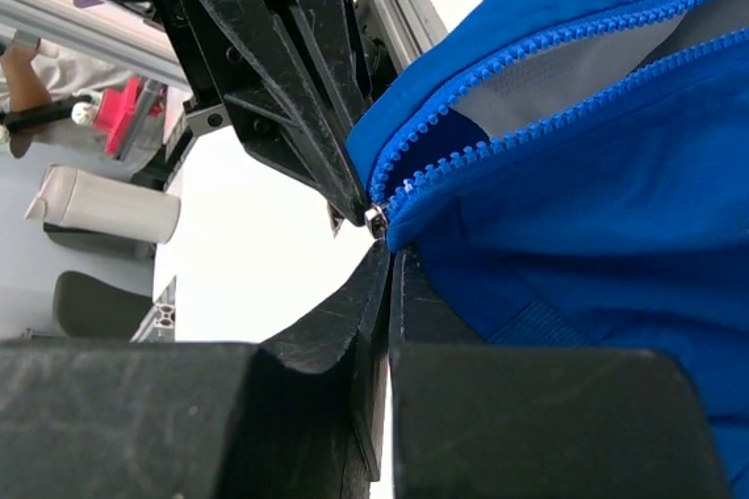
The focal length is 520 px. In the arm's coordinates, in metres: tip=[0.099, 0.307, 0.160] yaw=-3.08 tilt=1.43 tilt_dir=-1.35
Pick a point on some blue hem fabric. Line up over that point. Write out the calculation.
Blue hem fabric: pixel (614, 269)
Spot straight below the gripper: (445, 268)
Offset right in the picture: about 0.028 m
Offset up in the picture: about 0.004 m
Picture right, in the arm's axes = (cos(yaw), sin(yaw)) = (cos(-3.08), sin(-3.08)) = (-0.998, -0.062)
Picture up, in the arm's axes = (-sin(yaw), cos(yaw)) = (0.062, -0.998)
Move = offset right * picture right + offset up * picture up = 0.028 * (-0.998, -0.062) + 0.004 * (0.062, -0.998) = (-0.028, -0.006) m
New position = tip + move = (0.099, 0.307) + (-0.028, -0.006) = (0.071, 0.301) m
Length of the move = sqrt((-0.028)^2 + (-0.006)^2) = 0.029 m
Already lined up (within 0.02 m)? 0.029 >= 0.02, so no
